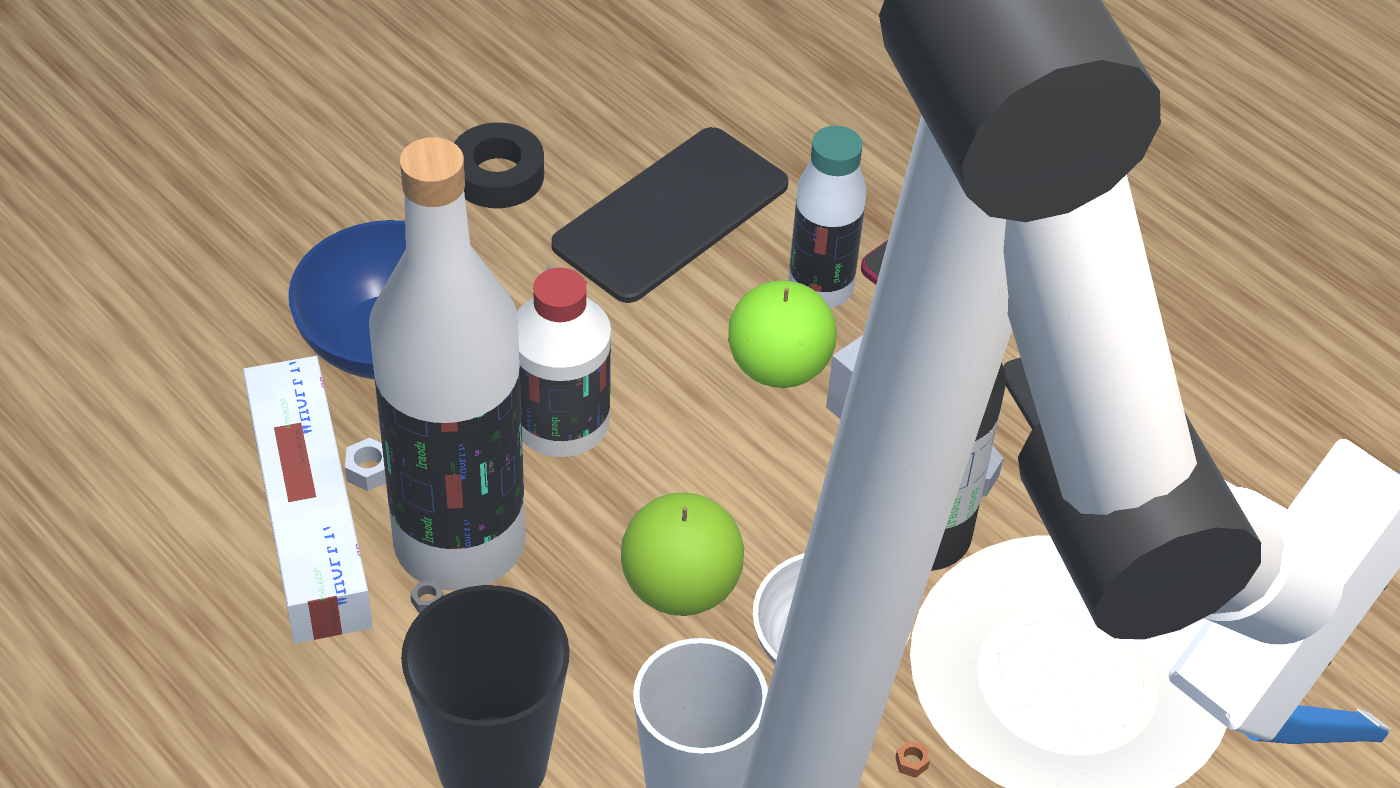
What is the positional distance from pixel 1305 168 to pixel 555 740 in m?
0.668

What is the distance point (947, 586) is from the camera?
1277 mm

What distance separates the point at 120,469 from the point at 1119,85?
0.895 meters

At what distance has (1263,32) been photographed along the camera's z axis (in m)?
1.616

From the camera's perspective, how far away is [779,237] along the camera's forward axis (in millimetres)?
1467

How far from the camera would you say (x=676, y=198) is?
1475mm

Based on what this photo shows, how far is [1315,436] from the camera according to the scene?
137.7cm

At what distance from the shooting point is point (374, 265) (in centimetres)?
141.4

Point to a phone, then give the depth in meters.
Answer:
(669, 214), 1.465 meters

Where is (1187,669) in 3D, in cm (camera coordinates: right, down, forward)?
(17.3, 9.8, 80.3)

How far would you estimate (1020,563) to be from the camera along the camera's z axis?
4.238 feet

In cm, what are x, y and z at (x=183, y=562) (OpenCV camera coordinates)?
(-29.3, 9.6, 128.5)

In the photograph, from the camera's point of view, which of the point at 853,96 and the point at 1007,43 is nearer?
the point at 1007,43

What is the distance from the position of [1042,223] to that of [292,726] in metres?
0.733

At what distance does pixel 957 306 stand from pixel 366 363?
755 millimetres

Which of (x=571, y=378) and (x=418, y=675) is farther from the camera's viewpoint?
(x=571, y=378)

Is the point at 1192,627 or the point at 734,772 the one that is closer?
the point at 734,772

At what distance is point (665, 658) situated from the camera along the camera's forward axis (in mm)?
1132
